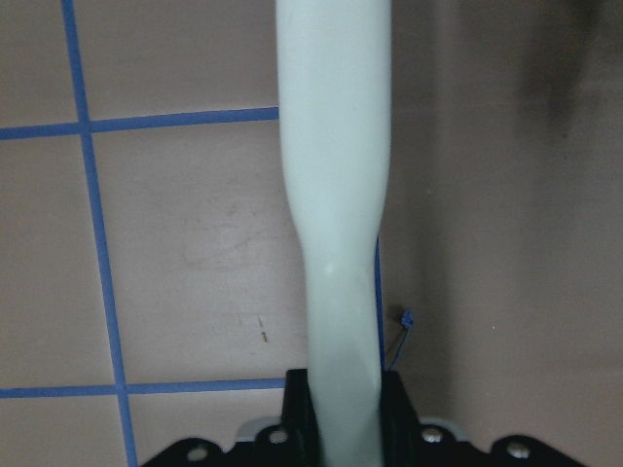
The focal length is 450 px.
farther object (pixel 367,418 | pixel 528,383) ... Pixel 528,383
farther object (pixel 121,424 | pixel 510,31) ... Pixel 121,424
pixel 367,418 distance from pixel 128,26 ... 38.1 cm
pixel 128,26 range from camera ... 38.3 cm
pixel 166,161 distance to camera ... 39.6 cm
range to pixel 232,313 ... 41.2 cm
